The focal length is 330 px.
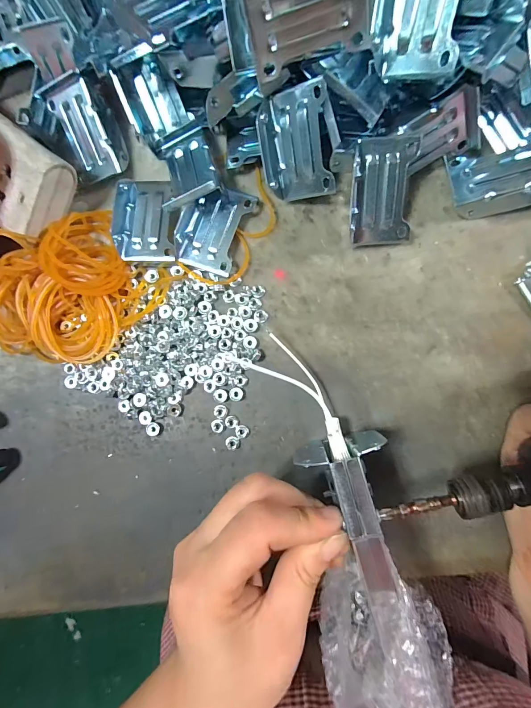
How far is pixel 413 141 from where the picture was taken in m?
0.19

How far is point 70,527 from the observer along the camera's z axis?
0.23 m

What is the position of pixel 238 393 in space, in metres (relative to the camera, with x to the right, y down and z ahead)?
(-0.018, 0.025, 0.218)

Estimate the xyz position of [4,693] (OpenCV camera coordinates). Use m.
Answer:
(-0.759, 0.986, 0.973)

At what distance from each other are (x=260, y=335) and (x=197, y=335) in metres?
0.04

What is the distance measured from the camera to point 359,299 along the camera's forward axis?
218 millimetres

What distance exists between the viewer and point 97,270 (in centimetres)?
22.2

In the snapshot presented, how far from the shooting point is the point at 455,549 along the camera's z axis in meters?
0.20

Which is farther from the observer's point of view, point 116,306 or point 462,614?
point 462,614

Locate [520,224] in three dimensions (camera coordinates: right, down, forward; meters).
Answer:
(0.161, -0.082, 0.212)

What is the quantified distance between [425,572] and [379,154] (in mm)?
249

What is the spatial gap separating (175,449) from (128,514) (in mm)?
54

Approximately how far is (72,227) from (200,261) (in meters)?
0.09

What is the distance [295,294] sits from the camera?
223mm

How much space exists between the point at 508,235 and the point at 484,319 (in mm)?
57

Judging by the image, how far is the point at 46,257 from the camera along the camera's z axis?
0.704 ft

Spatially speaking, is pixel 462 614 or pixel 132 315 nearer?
pixel 132 315

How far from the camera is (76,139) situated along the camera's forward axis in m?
0.23

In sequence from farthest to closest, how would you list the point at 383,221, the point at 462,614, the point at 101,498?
the point at 462,614, the point at 101,498, the point at 383,221

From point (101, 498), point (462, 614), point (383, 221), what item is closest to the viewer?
point (383, 221)

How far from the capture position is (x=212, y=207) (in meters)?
0.22

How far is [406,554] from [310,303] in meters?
0.17

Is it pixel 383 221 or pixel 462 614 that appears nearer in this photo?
pixel 383 221
